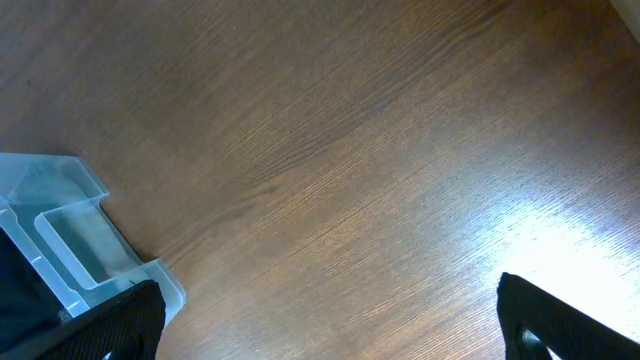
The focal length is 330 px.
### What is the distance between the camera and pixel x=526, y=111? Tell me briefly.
33.0 centimetres.

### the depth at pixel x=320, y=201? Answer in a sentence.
The camera is 37.3 centimetres from pixel x=320, y=201.

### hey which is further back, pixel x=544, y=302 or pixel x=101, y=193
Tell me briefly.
Farther: pixel x=101, y=193

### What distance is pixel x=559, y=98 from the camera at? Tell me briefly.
Close to 32.5 centimetres.

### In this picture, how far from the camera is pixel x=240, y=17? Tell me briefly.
Estimated at 35.9 centimetres.

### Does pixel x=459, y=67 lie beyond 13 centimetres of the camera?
yes

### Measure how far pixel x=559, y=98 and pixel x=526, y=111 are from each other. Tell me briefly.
About 3.3 centimetres, straight-line.

